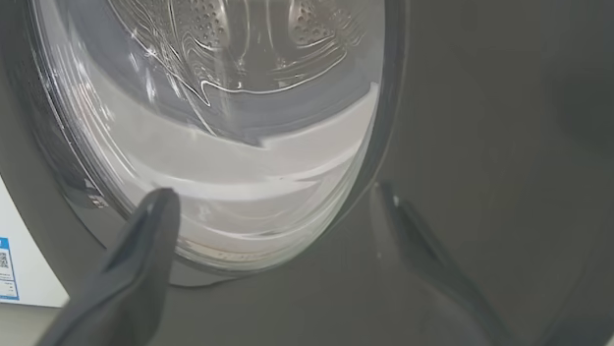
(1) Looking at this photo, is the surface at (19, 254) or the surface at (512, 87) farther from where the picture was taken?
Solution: The surface at (19, 254)
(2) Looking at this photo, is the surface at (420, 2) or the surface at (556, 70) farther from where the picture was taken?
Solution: The surface at (420, 2)
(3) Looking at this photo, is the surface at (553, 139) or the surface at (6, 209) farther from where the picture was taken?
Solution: The surface at (6, 209)
